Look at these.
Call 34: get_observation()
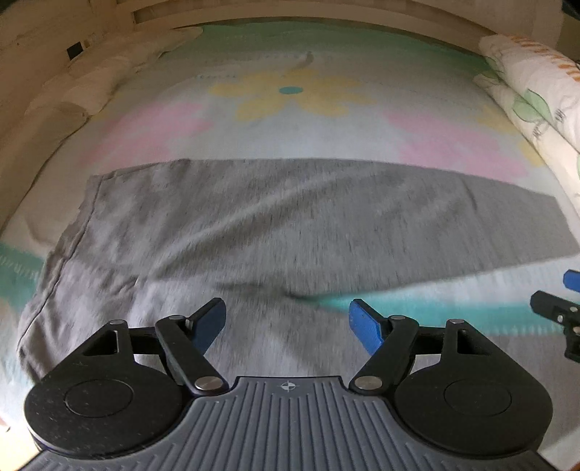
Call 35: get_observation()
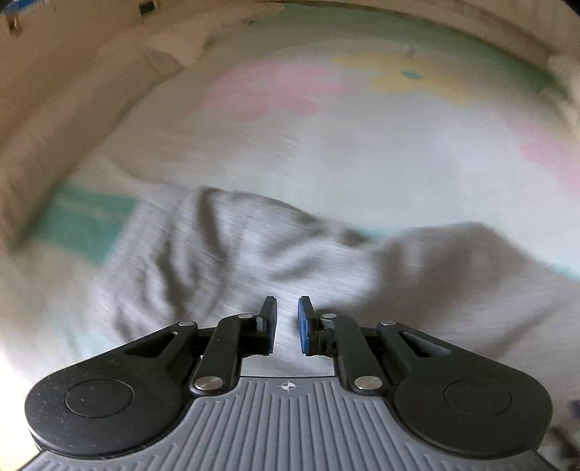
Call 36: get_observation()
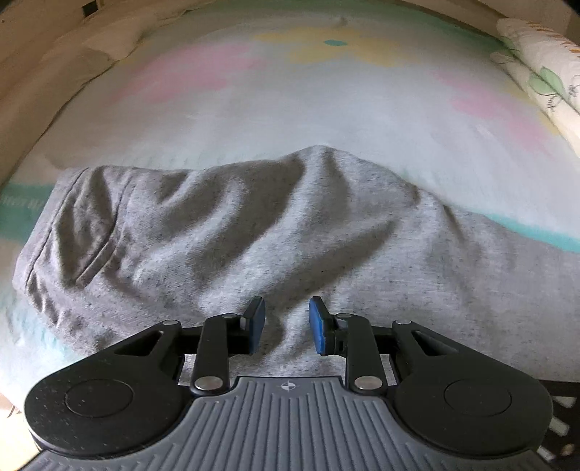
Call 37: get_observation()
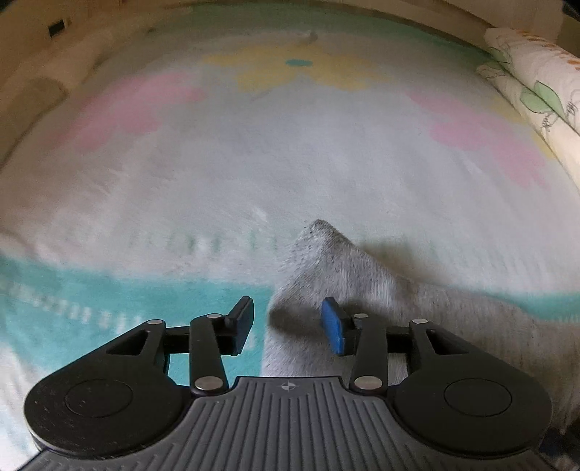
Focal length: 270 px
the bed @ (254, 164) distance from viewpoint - 26.9 cm
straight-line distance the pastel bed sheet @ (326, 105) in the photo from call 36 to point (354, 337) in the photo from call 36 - 35.9 cm
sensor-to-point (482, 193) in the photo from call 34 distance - 37.0 cm
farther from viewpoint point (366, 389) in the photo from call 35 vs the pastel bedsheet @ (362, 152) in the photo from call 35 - the pastel bedsheet @ (362, 152) in the photo from call 35
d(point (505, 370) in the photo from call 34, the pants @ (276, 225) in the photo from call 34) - 29.6 cm
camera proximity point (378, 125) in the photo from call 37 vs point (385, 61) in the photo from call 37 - point (378, 125) in the photo from call 37
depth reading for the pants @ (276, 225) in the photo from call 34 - 33.2 cm
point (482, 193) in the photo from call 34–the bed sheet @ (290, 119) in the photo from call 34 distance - 36.2 cm
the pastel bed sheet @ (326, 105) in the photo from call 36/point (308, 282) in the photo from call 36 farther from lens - the pastel bed sheet @ (326, 105) in the photo from call 36
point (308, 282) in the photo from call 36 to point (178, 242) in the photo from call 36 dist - 10.8 cm
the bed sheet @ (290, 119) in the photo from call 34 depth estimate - 45.2 cm
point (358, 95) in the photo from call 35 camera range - 44.6 cm
